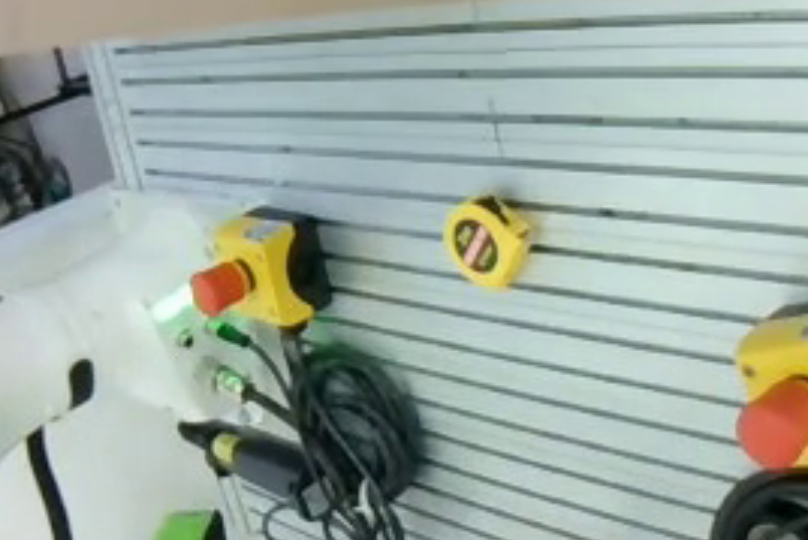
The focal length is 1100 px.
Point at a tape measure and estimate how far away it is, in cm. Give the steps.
Pixel: (489, 236)
Edge pixels: (455, 208), (521, 274)
Size in pixels = sqrt((521 - 455)^2 + (274 - 208)^2) = 93 px
Physical size: about 6.3 cm
Distance = focal length * physical size / size in pixels = 1100 * 6.3 / 93 = 74.5 cm
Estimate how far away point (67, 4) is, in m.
0.740
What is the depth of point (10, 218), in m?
3.287
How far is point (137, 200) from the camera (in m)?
1.042
